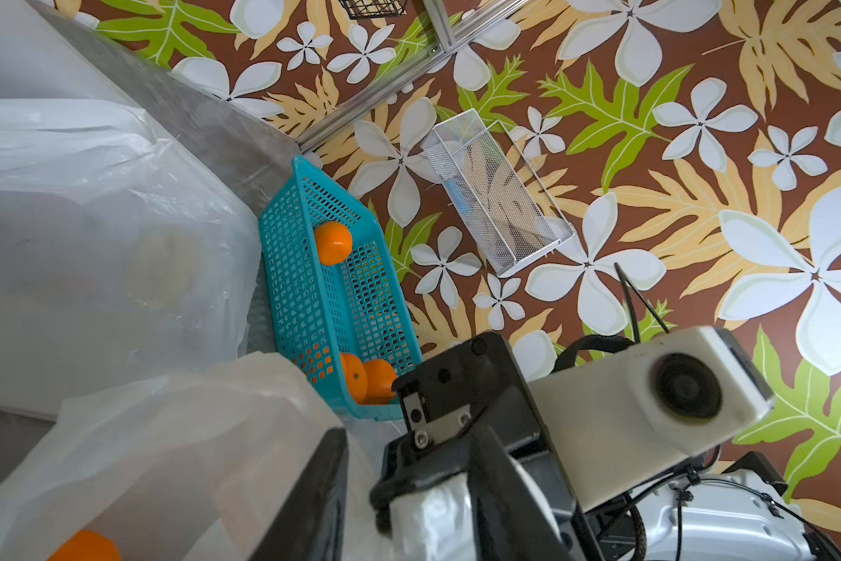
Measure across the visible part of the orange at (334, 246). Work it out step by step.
Physical span ≈ 7.0 cm
Endpoints: (331, 221), (337, 264)
Span in pixels = sqrt((337 - 331)^2 + (264 - 221)^2) = 43 px
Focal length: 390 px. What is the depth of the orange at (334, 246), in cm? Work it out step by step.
Depth = focal length * physical span / span in pixels = 390 * 7.0 / 43 = 63.5 cm
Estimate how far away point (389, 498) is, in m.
0.102
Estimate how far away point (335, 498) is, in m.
0.078
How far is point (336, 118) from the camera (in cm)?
88.3
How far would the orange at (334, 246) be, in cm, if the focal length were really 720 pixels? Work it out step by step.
Depth = focal length * physical span / span in pixels = 720 * 7.0 / 43 = 117.2 cm
